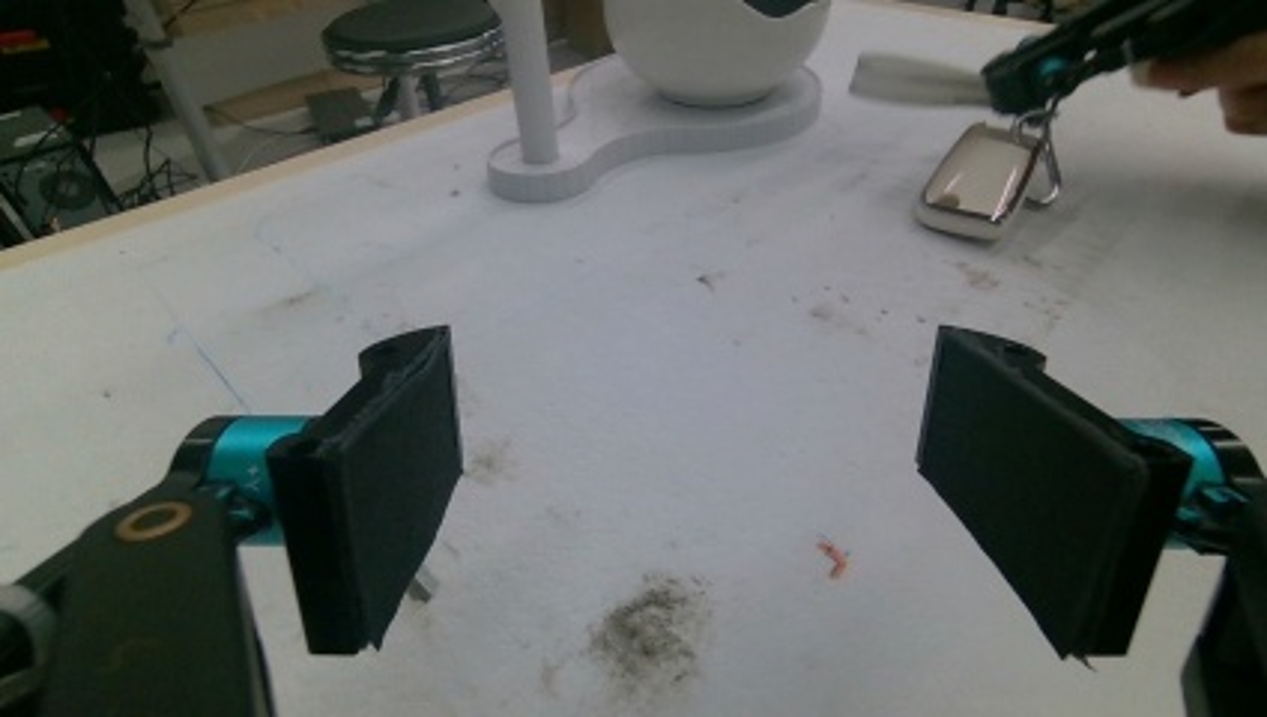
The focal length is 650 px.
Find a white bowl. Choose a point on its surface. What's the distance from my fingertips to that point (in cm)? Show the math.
Where the fingertips would meet: pixel (689, 401), depth ~ 11.4 cm
White bowl: pixel (715, 52), depth ~ 36.3 cm
Forward = object depth - fingertip depth = 36.3 - 11.4 = 24.9 cm
Right of the fingertips ~ 3.6 cm
Down from the fingertips ~ -18.0 cm
Straight-line distance = sqrt(forward**2 + right**2 + down**2) = sqrt(24.9**2 + 3.6**2 + (-18.0)**2) = 30.9 cm
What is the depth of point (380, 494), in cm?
7.7
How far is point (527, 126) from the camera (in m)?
0.342
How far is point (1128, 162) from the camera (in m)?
0.367
